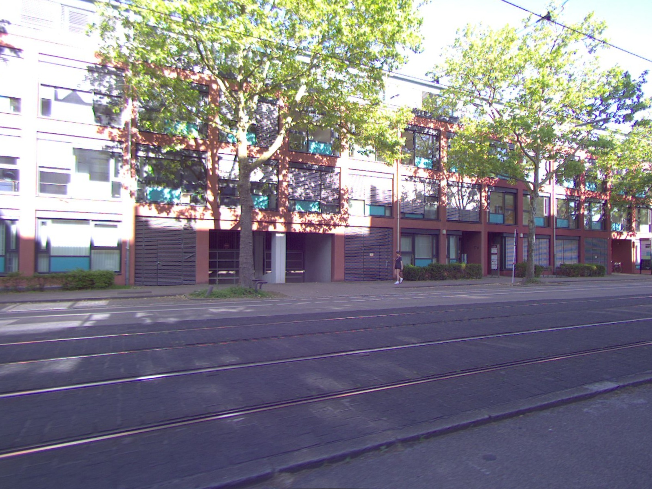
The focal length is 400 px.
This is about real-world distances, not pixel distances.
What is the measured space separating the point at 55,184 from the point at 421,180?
2113 centimetres

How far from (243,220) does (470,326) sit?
34.9ft

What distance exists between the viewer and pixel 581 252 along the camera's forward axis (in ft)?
110

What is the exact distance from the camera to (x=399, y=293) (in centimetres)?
1638

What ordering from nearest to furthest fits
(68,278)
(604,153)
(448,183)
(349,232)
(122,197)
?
(68,278) → (122,197) → (349,232) → (448,183) → (604,153)

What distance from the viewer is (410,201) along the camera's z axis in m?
25.8

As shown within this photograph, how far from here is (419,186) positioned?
2614 centimetres

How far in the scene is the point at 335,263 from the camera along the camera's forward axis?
23.3 metres

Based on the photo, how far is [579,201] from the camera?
33.3 metres

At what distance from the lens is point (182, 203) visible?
19.6m

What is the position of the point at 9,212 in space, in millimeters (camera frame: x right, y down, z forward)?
(-13009, -1278, 16707)

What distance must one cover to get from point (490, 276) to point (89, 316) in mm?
22589

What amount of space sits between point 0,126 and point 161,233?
732 cm

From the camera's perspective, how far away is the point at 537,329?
7.14 meters

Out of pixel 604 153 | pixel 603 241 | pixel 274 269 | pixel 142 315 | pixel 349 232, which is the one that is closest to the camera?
pixel 142 315

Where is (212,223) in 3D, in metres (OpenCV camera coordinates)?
(-5.72, -1.02, 20.28)

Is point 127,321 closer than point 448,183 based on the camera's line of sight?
Yes

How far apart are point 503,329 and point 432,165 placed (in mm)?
21089

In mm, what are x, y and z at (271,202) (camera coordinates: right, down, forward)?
(-3002, -2211, 22224)

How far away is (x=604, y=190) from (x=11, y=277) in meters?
41.7

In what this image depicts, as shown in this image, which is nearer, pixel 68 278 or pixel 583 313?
pixel 583 313

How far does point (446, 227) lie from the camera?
27.1 meters

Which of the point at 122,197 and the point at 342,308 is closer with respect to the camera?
the point at 342,308
